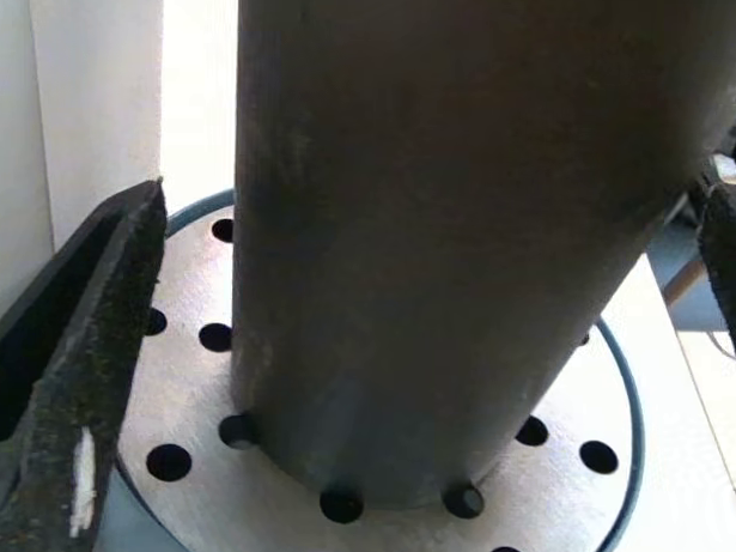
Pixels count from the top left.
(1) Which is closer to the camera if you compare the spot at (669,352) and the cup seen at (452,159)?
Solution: cup seen at (452,159)
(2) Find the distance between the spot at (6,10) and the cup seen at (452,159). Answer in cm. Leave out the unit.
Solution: 5.9
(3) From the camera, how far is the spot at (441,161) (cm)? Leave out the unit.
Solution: 9.9
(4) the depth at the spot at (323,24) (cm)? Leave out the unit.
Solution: 9.3
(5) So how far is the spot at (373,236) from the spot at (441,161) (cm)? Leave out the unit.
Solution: 1.8
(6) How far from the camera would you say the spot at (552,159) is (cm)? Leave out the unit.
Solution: 9.6
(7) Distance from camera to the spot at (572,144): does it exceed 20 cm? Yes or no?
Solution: No.
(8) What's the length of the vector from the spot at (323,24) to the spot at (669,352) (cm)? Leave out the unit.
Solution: 20.7
